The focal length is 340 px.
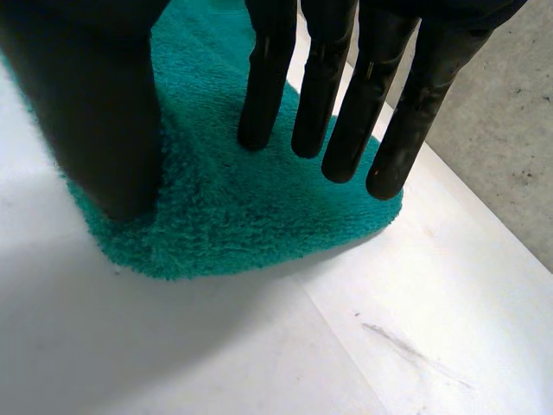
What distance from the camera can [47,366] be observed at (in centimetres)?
9.2

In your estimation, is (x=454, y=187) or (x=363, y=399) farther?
(x=454, y=187)

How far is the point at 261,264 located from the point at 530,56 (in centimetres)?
60.1

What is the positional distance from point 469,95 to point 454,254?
0.39 metres

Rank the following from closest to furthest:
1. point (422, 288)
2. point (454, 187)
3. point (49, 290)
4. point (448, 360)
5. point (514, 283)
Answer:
point (49, 290), point (448, 360), point (422, 288), point (514, 283), point (454, 187)

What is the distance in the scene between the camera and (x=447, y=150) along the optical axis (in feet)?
2.00

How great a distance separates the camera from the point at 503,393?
0.20 meters

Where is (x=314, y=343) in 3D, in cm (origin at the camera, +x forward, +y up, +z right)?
(14.3, -5.9, 1.7)

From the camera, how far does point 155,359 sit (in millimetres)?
104

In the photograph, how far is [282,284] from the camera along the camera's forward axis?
156 millimetres

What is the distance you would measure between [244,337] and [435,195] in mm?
347

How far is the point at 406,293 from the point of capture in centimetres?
21.3

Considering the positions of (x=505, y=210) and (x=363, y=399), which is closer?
(x=363, y=399)

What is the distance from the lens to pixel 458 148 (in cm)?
59.7

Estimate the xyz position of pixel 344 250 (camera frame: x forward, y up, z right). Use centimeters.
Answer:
(20.3, -2.7, 4.2)

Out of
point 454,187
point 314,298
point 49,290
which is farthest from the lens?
point 454,187

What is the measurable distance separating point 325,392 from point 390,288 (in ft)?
0.31

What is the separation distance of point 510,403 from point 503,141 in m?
0.48

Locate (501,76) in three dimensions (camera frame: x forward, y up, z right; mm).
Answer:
(546, 207, 369)

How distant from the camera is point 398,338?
0.18 metres

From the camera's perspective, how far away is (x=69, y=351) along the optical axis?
96mm

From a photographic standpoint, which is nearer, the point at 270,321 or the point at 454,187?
the point at 270,321

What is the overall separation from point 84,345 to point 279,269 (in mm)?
85
